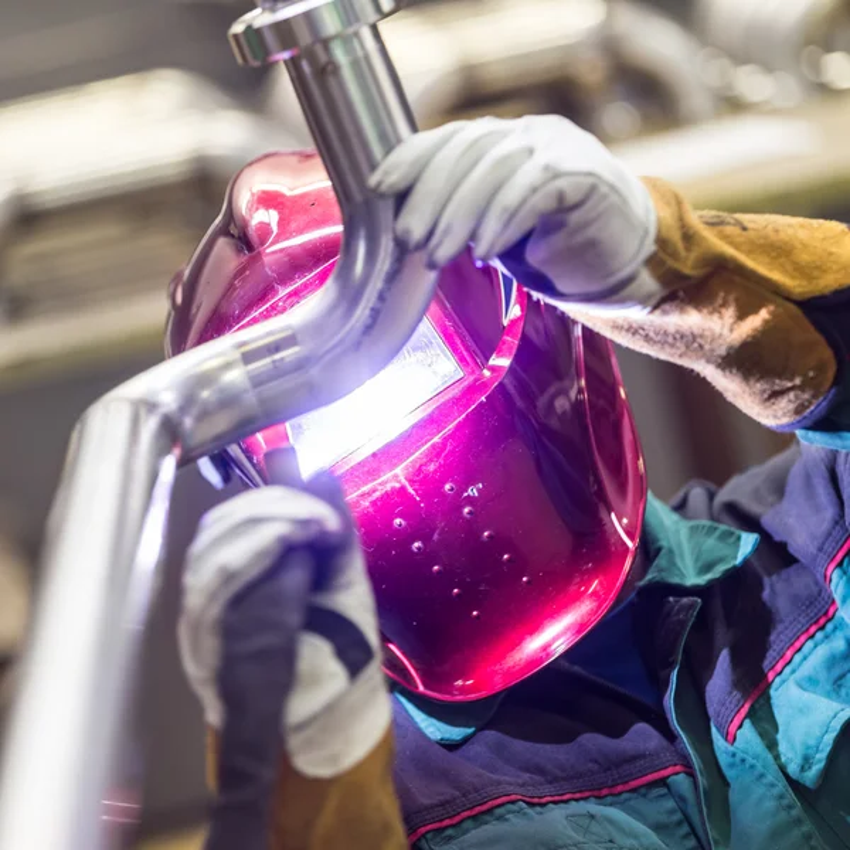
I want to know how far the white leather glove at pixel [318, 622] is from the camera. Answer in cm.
The estimated depth of the white leather glove at pixel [318, 622] from the camera is 76.0 cm.

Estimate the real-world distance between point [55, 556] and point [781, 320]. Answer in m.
Point [55, 556] and point [781, 320] sit about 0.466 m from each other.

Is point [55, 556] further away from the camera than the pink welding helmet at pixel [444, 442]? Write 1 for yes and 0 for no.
0

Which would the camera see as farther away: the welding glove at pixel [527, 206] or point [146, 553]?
Of the welding glove at pixel [527, 206] and point [146, 553], the more remote from the camera is the welding glove at pixel [527, 206].

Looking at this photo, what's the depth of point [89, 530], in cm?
Point [89, 530] appears at a camera distance of 72.0 cm.

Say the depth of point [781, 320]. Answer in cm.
The distance between the lens and point [781, 320] is 100.6 cm.

